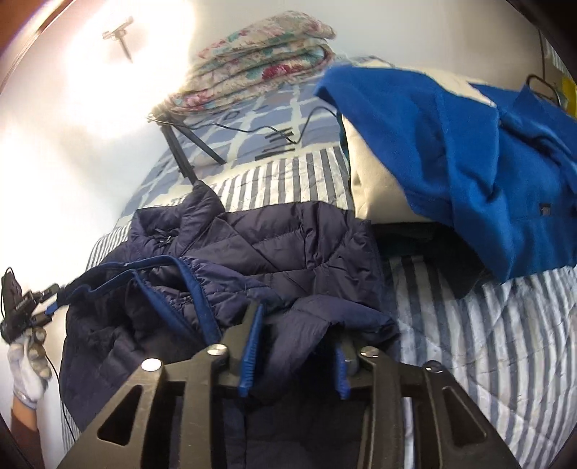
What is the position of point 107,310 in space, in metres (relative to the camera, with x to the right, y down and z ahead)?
(-0.202, 0.069, 0.176)

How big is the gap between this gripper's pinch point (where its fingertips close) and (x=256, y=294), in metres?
0.029

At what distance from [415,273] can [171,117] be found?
46.4 centimetres

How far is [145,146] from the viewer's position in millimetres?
682

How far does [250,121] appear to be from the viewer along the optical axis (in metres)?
0.520

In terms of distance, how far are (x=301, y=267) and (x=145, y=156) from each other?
0.854 meters

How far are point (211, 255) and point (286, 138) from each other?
0.915 feet

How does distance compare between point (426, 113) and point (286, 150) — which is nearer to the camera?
point (426, 113)

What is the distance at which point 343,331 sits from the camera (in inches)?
3.65

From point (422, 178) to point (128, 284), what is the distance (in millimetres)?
249

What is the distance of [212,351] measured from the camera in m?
0.073

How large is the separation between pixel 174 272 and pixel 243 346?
0.447ft

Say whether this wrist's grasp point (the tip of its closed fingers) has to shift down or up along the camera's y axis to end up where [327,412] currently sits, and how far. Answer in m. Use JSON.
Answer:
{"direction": "down", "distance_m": 0.072}

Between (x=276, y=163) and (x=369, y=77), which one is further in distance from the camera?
(x=276, y=163)

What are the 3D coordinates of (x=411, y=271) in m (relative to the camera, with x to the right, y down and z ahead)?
(0.104, 0.021, 0.168)

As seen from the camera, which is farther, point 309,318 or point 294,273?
point 294,273

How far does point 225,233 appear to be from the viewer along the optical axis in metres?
0.244

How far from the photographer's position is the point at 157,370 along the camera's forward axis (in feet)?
0.191

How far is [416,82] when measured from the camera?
0.151 m

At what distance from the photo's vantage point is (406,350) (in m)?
0.134

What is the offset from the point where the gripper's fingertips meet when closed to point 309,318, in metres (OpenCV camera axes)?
(0.008, -0.003, -0.028)

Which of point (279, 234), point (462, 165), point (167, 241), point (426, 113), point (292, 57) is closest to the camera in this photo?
point (462, 165)

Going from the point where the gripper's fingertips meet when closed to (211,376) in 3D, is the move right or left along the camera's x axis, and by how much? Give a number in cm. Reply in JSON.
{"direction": "left", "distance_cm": 2.7}

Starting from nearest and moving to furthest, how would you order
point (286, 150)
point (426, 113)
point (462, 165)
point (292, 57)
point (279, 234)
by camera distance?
point (462, 165)
point (426, 113)
point (279, 234)
point (286, 150)
point (292, 57)

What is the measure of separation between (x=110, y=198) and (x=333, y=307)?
78.0 centimetres

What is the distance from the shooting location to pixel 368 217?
5.45 inches

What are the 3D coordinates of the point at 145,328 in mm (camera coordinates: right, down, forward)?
(-135, 76, 165)
